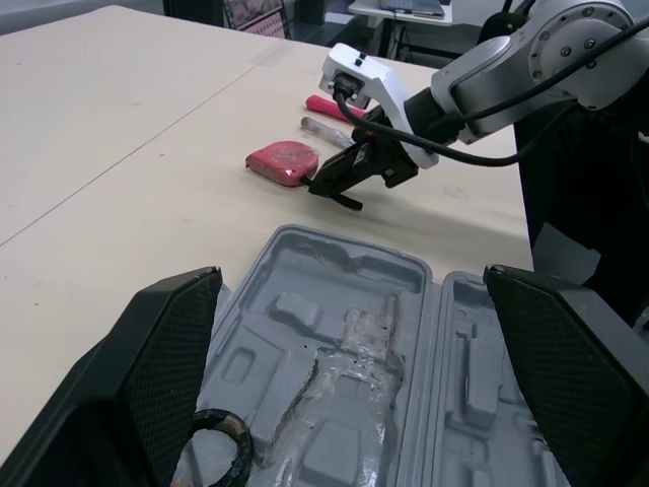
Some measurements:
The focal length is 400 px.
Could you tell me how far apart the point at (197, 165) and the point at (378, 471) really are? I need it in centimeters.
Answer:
31.2
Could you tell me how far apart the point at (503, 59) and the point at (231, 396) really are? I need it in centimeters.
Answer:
27.0
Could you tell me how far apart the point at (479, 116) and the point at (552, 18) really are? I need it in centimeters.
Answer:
6.9
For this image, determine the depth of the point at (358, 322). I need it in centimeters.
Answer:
26.5
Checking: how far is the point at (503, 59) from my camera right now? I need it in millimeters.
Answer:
262
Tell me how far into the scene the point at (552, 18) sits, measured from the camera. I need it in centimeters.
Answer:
24.1
